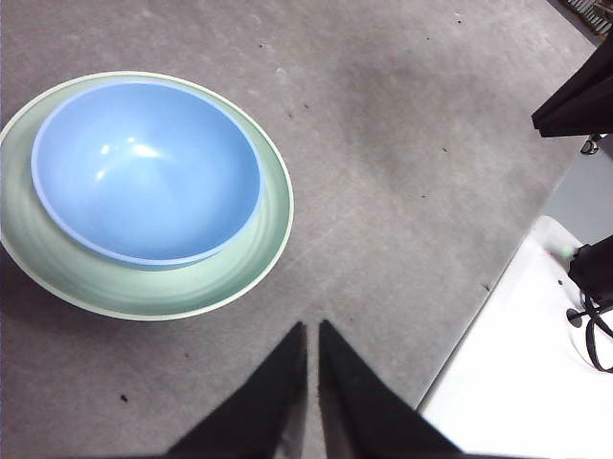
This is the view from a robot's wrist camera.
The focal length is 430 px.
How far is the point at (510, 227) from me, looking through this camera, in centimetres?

47.3cm

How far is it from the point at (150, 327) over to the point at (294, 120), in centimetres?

23.2cm

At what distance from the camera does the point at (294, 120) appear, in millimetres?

418mm

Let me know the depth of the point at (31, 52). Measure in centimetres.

34.3cm

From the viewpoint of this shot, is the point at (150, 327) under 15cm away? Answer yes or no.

No

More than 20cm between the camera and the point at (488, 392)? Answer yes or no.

Yes

